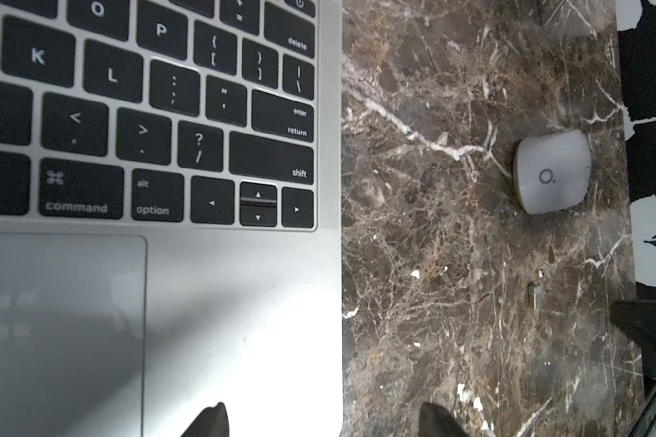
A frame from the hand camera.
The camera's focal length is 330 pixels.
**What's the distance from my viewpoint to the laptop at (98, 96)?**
Roughly 10.7 cm

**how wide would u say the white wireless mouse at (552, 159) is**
Roughly 6.6 cm

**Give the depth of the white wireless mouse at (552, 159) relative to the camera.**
Roughly 26.8 cm

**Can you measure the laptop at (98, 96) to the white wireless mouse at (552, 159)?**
Roughly 30.5 cm

